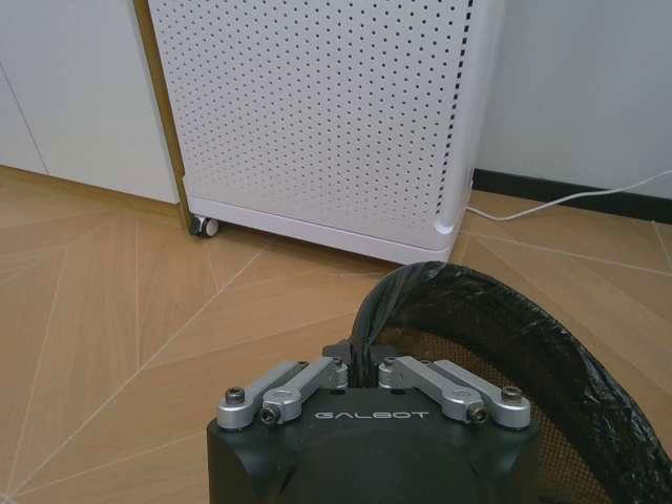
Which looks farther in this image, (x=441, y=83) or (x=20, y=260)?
(x=20, y=260)

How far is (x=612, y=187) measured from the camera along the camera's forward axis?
991mm

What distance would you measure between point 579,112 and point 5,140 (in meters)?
1.373

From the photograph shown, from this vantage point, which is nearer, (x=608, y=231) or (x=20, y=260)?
(x=20, y=260)

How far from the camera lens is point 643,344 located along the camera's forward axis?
26.22 inches

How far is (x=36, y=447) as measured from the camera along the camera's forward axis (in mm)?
512

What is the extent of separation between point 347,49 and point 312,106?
10.3 centimetres

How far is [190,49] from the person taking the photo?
0.683m

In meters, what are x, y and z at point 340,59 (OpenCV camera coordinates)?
(0.005, -0.289, 0.593)

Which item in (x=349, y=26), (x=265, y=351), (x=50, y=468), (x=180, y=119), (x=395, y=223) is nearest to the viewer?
(x=50, y=468)

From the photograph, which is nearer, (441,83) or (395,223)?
(441,83)

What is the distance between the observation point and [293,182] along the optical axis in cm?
74.3

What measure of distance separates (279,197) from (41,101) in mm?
587

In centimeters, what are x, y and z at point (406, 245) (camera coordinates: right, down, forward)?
(12.1, -2.4, 71.7)

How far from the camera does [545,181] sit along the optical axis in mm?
1040

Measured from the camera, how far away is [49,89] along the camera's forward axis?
850 millimetres

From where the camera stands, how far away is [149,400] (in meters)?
0.572

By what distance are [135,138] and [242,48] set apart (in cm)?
32.7

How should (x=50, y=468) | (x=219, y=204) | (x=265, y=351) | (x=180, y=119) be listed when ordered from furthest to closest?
(x=219, y=204)
(x=180, y=119)
(x=265, y=351)
(x=50, y=468)

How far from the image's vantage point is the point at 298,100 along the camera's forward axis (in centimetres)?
65.4

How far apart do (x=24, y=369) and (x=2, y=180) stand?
837mm

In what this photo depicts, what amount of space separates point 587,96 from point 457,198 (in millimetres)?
511

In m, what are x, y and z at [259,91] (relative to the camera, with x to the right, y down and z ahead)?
(-0.127, -0.275, 0.674)
